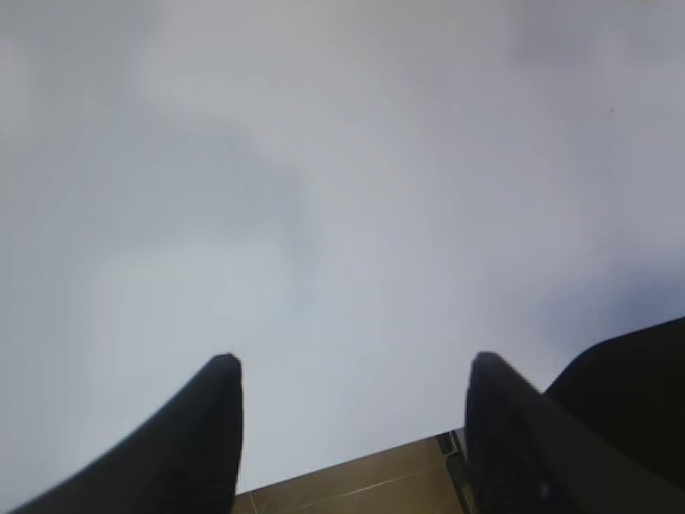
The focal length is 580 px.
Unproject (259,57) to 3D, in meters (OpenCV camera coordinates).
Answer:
(-0.046, -0.110, 0.323)

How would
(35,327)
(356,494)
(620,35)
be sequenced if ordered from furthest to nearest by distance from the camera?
(356,494), (35,327), (620,35)

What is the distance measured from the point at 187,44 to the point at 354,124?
10.3 centimetres

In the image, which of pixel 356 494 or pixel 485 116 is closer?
pixel 485 116

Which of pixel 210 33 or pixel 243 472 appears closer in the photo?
pixel 210 33

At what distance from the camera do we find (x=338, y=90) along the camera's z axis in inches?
12.72

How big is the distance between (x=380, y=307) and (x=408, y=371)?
0.134 feet

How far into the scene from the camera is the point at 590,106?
0.317 meters

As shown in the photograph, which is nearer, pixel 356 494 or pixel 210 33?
pixel 210 33

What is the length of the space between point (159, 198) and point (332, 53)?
0.128 metres

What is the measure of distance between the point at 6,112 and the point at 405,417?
288 millimetres

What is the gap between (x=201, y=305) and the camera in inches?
13.47

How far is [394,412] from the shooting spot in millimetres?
344

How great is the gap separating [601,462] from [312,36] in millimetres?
287

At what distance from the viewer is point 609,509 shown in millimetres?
69

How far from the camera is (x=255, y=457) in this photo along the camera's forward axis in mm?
352

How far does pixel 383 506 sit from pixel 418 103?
0.944m

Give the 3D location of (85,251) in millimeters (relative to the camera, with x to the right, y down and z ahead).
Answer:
(-149, -4, 342)

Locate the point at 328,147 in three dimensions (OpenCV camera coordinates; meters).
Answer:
(-0.008, -0.062, 0.327)

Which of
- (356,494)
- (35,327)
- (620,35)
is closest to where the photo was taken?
(620,35)

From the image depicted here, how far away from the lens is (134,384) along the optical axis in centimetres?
35.0

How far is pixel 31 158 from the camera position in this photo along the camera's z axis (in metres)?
0.337

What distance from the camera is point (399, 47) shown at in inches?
12.54
